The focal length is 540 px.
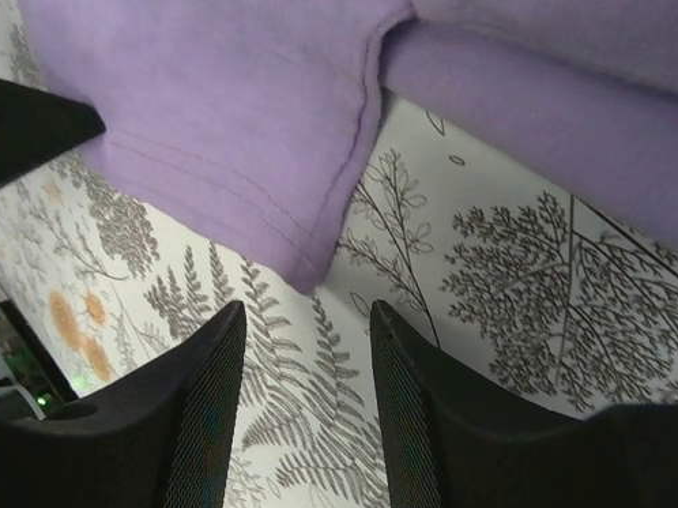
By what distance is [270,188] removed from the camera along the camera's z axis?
0.546 feet

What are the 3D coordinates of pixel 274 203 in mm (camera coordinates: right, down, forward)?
(-20, -16, 167)

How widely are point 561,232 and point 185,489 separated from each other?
8.7cm

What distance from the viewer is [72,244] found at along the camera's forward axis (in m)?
0.28

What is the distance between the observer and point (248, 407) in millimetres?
214

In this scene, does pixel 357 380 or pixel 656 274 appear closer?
pixel 656 274

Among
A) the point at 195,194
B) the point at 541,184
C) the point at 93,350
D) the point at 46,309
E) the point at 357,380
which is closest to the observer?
the point at 541,184

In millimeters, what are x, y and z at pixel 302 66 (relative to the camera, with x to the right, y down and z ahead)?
(-9, -48, 134)

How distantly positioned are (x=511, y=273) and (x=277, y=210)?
7.5 centimetres

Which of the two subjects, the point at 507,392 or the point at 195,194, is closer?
the point at 507,392

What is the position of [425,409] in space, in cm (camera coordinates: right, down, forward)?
(1.3, 2.3, 8.0)

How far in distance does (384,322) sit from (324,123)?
0.05 m

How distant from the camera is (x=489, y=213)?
12.2 cm

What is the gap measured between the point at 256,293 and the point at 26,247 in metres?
0.23

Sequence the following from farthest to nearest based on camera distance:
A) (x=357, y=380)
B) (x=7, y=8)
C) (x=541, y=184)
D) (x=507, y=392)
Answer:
(x=7, y=8), (x=357, y=380), (x=541, y=184), (x=507, y=392)

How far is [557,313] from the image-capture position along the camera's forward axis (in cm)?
11.9

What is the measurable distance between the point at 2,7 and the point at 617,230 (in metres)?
0.29

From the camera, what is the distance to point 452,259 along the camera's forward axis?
132 mm

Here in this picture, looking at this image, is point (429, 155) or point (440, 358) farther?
point (429, 155)

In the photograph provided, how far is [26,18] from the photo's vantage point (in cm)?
21.9

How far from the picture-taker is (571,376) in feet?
0.40

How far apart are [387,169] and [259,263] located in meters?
0.07

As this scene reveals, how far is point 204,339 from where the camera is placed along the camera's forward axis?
0.365 ft
